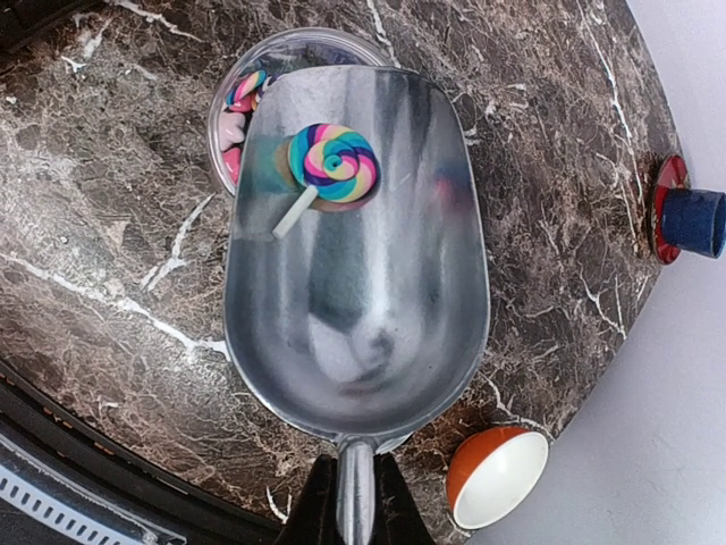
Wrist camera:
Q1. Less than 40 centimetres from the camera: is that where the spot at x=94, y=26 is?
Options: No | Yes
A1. Yes

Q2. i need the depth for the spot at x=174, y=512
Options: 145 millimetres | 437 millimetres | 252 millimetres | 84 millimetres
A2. 252 millimetres

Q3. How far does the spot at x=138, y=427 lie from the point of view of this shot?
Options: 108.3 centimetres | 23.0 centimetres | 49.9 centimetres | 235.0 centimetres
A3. 23.0 centimetres

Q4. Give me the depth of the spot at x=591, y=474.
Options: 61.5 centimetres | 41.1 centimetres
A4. 41.1 centimetres

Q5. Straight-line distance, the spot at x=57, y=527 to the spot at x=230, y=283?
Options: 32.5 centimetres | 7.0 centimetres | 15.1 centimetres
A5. 32.5 centimetres

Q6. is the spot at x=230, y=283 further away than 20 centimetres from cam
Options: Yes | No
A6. No

